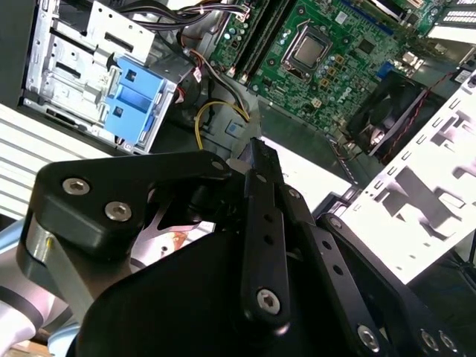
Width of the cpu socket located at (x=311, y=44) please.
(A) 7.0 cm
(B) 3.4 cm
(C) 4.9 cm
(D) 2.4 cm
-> C
